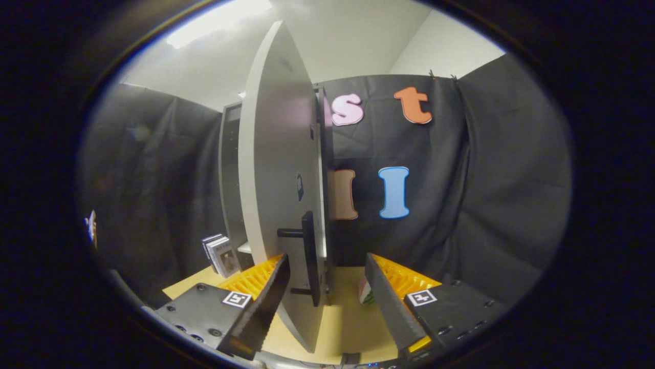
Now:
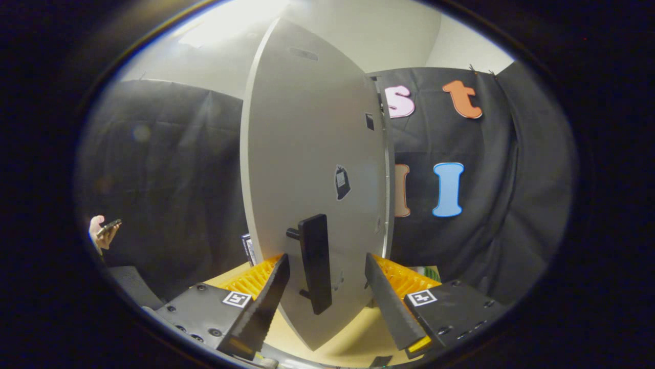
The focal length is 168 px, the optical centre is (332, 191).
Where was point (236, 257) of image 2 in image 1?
[198, 260]
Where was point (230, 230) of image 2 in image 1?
[190, 234]
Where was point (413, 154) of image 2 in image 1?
[357, 159]
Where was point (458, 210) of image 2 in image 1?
[406, 211]
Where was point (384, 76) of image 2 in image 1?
[336, 85]
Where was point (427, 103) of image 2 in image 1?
[376, 110]
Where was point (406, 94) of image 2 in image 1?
[357, 102]
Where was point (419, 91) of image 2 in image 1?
[370, 98]
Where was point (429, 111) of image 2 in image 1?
[376, 118]
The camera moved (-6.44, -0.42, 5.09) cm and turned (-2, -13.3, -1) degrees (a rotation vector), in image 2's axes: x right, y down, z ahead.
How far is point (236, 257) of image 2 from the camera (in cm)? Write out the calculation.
In image 1: (198, 260)
Lens distortion: too large to triangulate
Depth by eye ≈ 92.0 cm
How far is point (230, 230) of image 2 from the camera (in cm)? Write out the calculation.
In image 1: (190, 234)
Lens distortion: too large to triangulate
Depth by eye ≈ 91.2 cm
